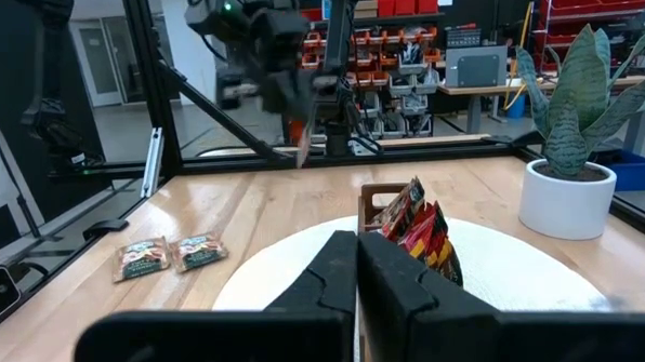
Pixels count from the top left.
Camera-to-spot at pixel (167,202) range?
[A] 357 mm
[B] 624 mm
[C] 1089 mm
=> [B]
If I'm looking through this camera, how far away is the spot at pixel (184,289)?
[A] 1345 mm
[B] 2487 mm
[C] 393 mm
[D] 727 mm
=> [C]
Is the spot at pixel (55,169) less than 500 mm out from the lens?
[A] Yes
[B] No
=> [B]
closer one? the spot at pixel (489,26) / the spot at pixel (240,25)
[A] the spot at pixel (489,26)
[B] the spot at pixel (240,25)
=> [B]
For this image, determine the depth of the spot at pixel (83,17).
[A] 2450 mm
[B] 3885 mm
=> [B]
